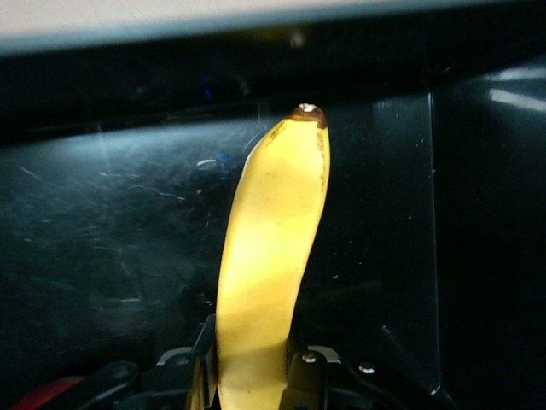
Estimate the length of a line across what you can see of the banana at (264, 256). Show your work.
Real size ≈ 3.3 cm
Opposite edges: (224, 247), (305, 265)
Apparent size = √((305 − 224)² + (265 − 247)²) = 83 px
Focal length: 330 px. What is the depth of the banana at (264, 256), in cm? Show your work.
Distance from the camera = focal length × real size / apparent size = 330 × 3.3 / 83 = 13.1 cm
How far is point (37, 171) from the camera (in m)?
0.172
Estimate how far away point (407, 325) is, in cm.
22.4
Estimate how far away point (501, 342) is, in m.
0.171
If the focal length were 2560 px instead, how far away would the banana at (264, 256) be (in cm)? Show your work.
Distance from the camera = focal length × real size / apparent size = 2560 × 3.3 / 83 = 101.8 cm
